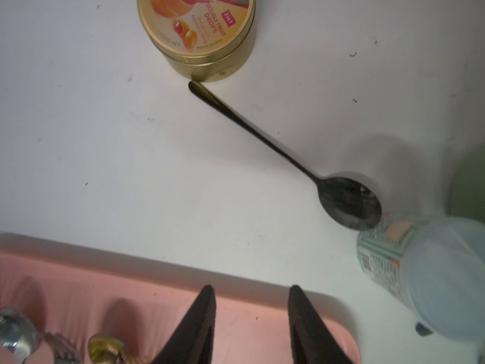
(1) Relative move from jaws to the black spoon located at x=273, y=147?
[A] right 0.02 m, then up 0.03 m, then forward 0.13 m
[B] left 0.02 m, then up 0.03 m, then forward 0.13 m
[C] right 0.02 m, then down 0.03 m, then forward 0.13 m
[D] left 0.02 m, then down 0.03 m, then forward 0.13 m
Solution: [A]
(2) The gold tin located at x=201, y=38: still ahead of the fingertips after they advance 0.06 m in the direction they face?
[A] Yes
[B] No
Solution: [A]
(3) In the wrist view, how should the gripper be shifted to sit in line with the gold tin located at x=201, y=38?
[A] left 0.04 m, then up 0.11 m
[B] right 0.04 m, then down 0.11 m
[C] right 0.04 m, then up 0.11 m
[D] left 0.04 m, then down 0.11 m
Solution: [A]
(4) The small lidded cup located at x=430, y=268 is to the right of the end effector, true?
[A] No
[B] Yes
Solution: [B]
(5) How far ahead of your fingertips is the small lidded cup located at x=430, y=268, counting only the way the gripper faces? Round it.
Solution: 0.03 m
